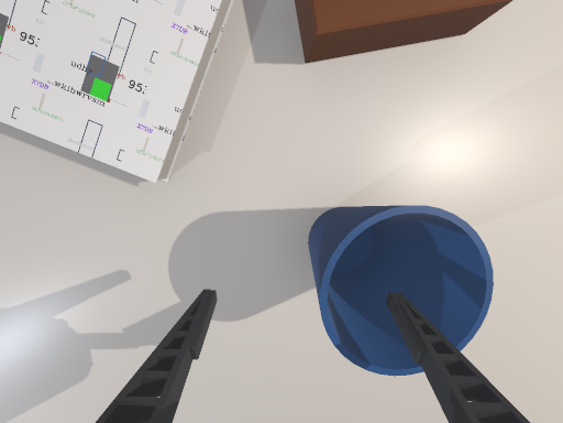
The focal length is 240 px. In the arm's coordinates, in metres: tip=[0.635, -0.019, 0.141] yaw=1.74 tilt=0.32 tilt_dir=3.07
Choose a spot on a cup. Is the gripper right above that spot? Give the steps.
Cup: pixel (397, 262)
Where the gripper would land: (287, 250)
Offset right in the image ≈ 0.067 m
Offset up in the image ≈ 0.002 m
Image right, in the arm's axes = (cos(yaw), sin(yaw)) = (cos(1.74), sin(1.74)) = (-0.168, 0.986)
Image up, in the arm's axes = (-sin(yaw), cos(yaw)) = (-0.986, -0.168)
Move = offset right × image right + offset up × image up = 0.067 × (-0.168, 0.986) + 0.002 × (-0.986, -0.168) = (-0.013, 0.066) m
Target = tip + move = (0.635, -0.019) + (-0.013, 0.066) = (0.622, 0.047) m
Distance to move = √((-0.013)² + 0.066²) = 0.067 m
Lined up (within 0.02 m)? 0.067 ≥ 0.02, so no
